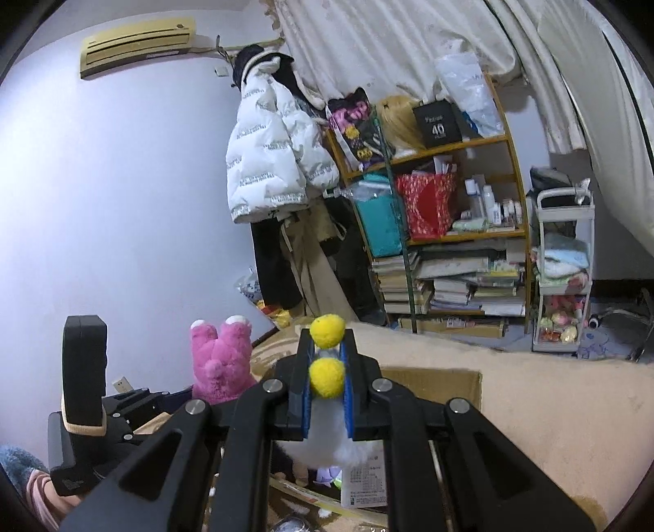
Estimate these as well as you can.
> Camera-wise, the spot at pixel <505, 137> or the spot at pixel <163, 334>, which is closer?
the spot at pixel <505, 137>
> Check whether the distance from the camera to the spot at pixel <386, 95> is below 50 centimetres.
no
> depth check: the spot at pixel <294, 200> vs the spot at pixel <198, 247>, which is farther
the spot at pixel <198, 247>
> What's the depth of the spot at pixel <220, 181> in this frame?
~121.3 centimetres
> i need the depth for the spot at pixel <276, 315>
~124.9 centimetres
> how far between the spot at pixel <505, 137> and the spot at pixel <198, 247>
~137.7 centimetres
